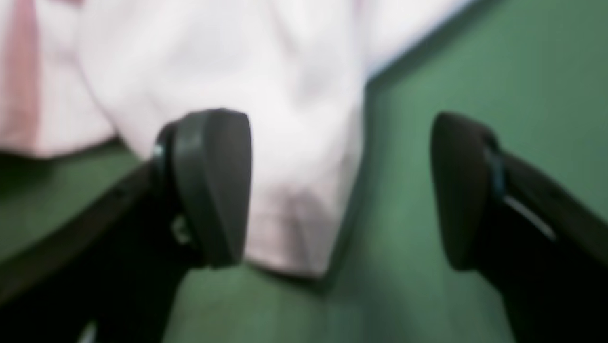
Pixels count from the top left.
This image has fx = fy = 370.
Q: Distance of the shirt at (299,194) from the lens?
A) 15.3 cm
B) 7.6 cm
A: A
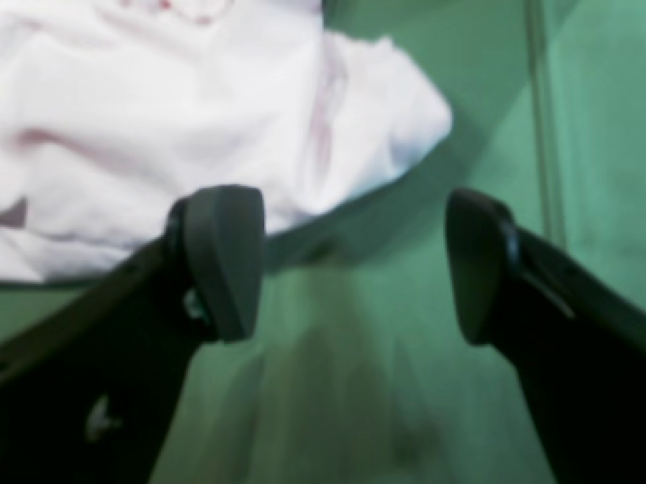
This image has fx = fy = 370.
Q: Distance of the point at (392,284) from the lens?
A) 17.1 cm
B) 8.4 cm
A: A
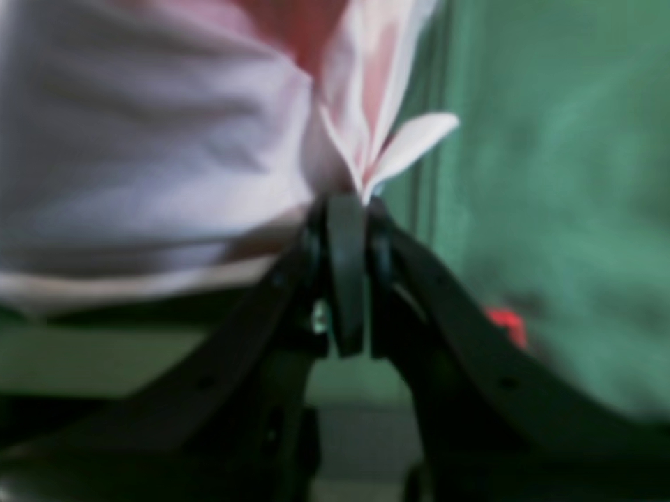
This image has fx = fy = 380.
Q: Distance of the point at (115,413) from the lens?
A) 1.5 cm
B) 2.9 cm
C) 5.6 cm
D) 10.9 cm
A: C
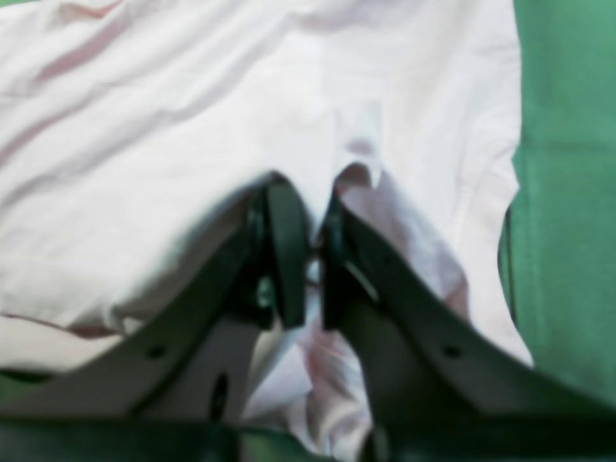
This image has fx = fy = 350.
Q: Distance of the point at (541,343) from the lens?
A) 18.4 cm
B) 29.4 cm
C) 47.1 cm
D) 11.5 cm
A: A
